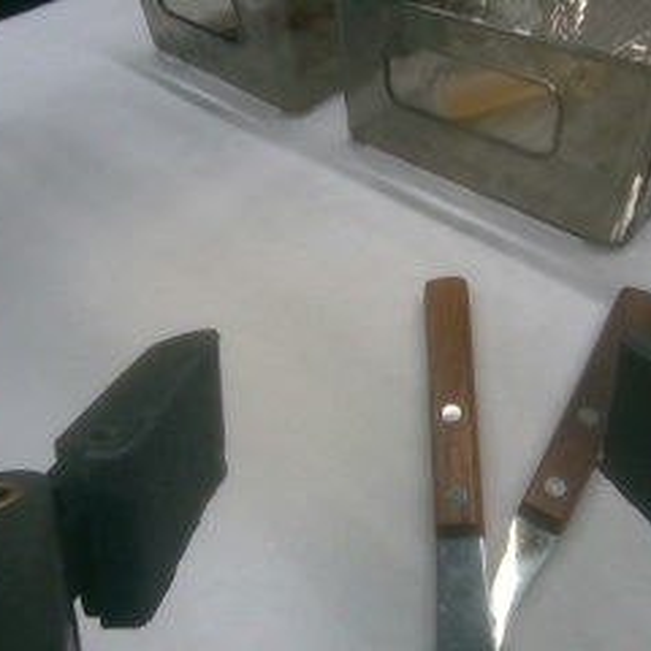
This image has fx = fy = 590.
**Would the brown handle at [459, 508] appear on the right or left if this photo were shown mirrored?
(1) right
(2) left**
2

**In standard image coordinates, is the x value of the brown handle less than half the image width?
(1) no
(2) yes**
1

